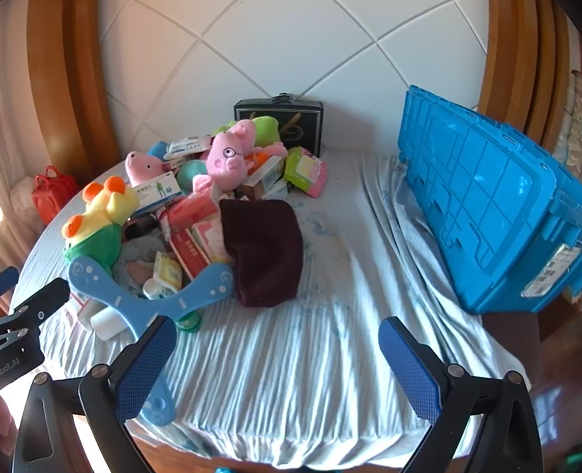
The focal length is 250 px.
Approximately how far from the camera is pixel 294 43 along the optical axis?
2.008 ft

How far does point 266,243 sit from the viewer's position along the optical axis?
402 mm

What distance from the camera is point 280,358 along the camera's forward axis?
0.307m

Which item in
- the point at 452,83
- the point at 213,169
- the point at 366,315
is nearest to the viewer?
the point at 366,315

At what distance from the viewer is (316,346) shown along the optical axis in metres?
0.322

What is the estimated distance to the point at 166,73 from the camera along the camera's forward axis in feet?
2.192

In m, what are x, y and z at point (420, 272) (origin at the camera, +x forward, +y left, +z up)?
(0.414, -0.246, -0.065)

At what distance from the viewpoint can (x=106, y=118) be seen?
28.29 inches

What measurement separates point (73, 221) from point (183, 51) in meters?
0.734

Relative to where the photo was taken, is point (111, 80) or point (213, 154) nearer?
point (213, 154)

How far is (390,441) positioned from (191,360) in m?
0.305

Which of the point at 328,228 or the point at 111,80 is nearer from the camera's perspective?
the point at 328,228

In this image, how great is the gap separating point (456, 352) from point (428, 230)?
0.949 feet

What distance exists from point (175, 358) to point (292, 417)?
18.4 cm

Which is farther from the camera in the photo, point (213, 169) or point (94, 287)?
point (213, 169)

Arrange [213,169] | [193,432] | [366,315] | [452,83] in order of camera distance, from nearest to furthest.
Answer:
[193,432] → [366,315] → [213,169] → [452,83]

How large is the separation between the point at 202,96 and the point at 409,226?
793 millimetres

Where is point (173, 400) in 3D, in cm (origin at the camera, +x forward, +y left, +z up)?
(24.5, 15.5, -21.9)

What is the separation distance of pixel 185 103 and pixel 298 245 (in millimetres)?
740

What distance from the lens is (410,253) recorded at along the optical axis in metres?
0.451

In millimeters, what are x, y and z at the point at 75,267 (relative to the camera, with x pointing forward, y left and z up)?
(237, 296, -40)

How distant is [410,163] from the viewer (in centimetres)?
57.7

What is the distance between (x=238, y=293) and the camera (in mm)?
337
